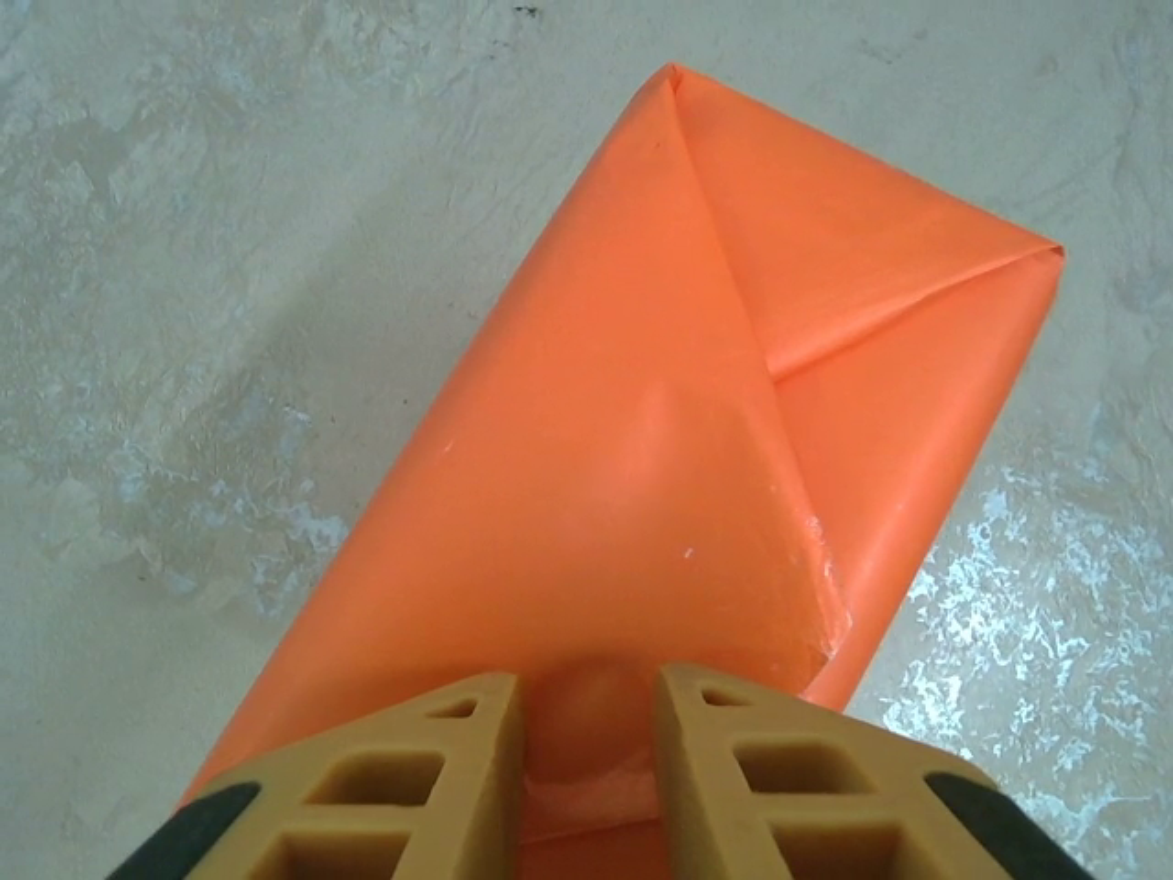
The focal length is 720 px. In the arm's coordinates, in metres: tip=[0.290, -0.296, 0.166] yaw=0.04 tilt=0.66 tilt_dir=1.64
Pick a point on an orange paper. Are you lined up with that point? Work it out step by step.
Orange paper: pixel (605, 406)
Going straight down, the gripper lands at: (585, 695)
Offset right in the picture ≈ 0.002 m
Offset up in the picture ≈ 0.037 m
Picture right, in the arm's axes = (cos(yaw), sin(yaw)) = (cos(0.04), sin(0.04)) = (0.999, 0.040)
Picture up, in the arm's axes = (-sin(yaw), cos(yaw)) = (-0.040, 0.999)
Move = offset right × picture right + offset up × picture up = 0.002 × (0.999, 0.040) + 0.037 × (-0.040, 0.999) = (0.001, 0.037) m
Target = tip + move = (0.290, -0.296) + (0.001, 0.037) = (0.291, -0.259) m
Length of the move = √(0.001² + 0.037²) = 0.037 m
Lined up (within 0.02 m)? 0.037 ≥ 0.02, so no
